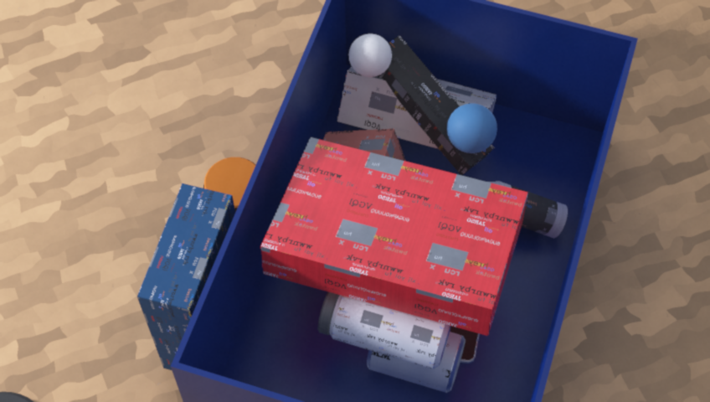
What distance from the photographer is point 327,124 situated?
5.895ft

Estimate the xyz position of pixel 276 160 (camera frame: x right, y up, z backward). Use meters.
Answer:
(-0.099, 0.051, -1.581)

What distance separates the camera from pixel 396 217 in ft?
4.90

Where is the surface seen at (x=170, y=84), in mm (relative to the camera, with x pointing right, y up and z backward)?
(-271, 171, -1836)

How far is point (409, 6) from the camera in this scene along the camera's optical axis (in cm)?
168.3

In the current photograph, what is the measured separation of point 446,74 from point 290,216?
1.349 feet

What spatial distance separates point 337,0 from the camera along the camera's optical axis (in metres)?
1.67

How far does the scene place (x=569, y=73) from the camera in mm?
1696

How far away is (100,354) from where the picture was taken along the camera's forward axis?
1628 millimetres

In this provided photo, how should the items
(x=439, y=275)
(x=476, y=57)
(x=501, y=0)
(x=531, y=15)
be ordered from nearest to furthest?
(x=439, y=275) < (x=531, y=15) < (x=476, y=57) < (x=501, y=0)

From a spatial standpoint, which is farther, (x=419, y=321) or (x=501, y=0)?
(x=501, y=0)

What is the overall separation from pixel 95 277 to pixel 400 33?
534 millimetres

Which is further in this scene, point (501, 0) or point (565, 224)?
point (501, 0)

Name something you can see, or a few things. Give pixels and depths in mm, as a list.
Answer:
- jar [383,330]: 1490 mm

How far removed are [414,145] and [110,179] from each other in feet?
1.42

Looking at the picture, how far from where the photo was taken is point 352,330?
1.50m

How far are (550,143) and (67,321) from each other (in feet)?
2.33

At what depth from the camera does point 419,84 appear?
1.68 metres
